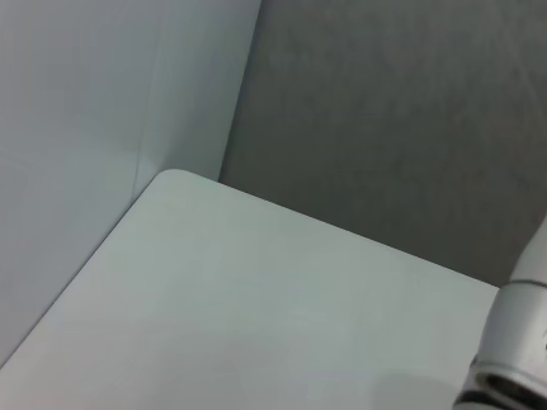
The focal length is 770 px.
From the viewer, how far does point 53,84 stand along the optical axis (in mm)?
500

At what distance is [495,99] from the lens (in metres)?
1.050

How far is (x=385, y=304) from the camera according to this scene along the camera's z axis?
74.5 centimetres

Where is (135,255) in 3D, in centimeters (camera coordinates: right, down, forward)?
(-12.9, 4.8, 71.6)

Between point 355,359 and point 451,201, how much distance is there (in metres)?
0.532

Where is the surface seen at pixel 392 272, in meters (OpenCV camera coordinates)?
(0.118, 0.067, 0.784)

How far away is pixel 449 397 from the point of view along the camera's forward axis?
0.674m

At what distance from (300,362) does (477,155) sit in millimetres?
552

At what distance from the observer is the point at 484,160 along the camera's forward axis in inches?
43.67

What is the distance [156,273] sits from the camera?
2.315 feet

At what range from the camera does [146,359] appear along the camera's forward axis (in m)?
0.628

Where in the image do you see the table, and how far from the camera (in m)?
(240,349), 0.660 m

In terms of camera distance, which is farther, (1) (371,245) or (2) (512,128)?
(2) (512,128)

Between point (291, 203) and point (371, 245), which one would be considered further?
point (291, 203)

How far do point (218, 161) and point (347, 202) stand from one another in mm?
213

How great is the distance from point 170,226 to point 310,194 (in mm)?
475

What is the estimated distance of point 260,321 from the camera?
0.690 meters
